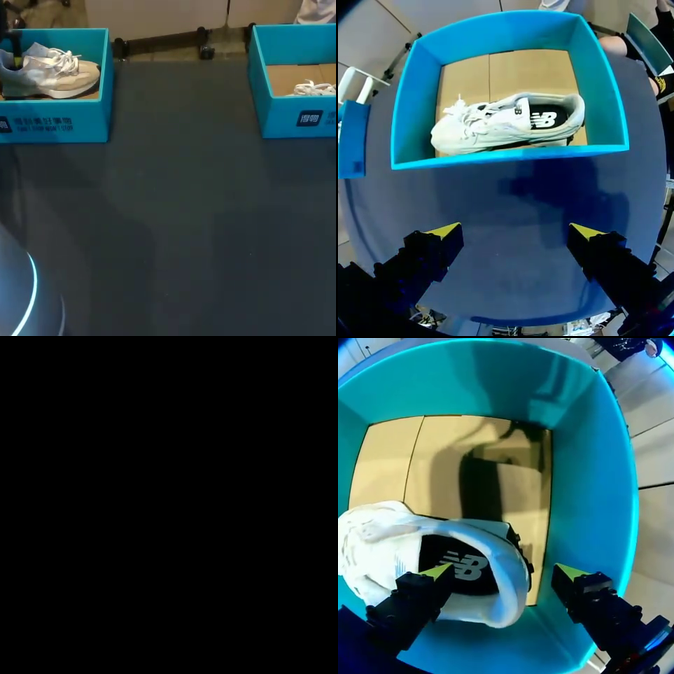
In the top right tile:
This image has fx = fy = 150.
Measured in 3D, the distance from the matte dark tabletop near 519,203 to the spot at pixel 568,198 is 10.7 centimeters.
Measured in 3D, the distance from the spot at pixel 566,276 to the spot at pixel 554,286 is 5.2 centimeters.
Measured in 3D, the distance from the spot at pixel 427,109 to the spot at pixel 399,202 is 28.8 centimeters.
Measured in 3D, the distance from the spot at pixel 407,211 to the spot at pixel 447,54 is 45.3 centimeters.
